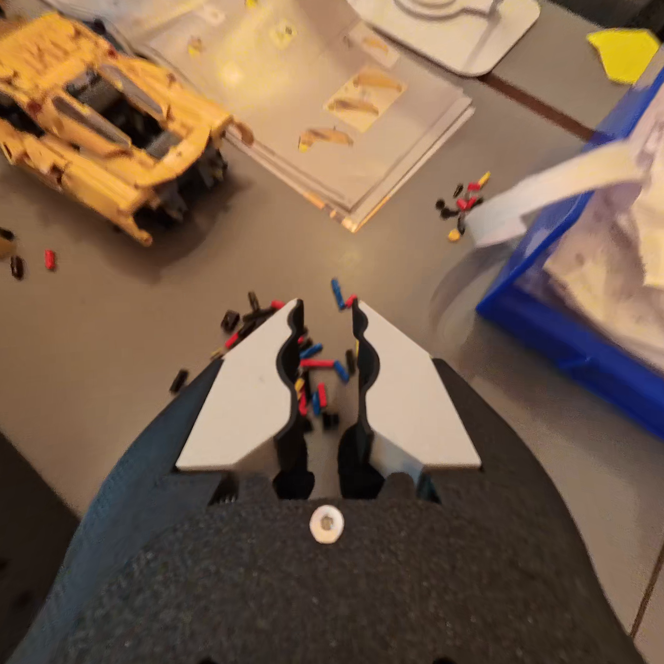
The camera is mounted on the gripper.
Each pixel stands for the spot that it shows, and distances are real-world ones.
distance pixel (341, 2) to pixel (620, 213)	32.7 centimeters
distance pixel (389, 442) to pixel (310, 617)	3.6 centimeters
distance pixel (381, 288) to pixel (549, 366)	13.6 centimeters
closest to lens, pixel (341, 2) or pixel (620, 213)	pixel (620, 213)
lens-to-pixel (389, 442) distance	6.8 centimeters
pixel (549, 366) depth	20.6 centimeters
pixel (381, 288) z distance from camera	21.9 centimeters
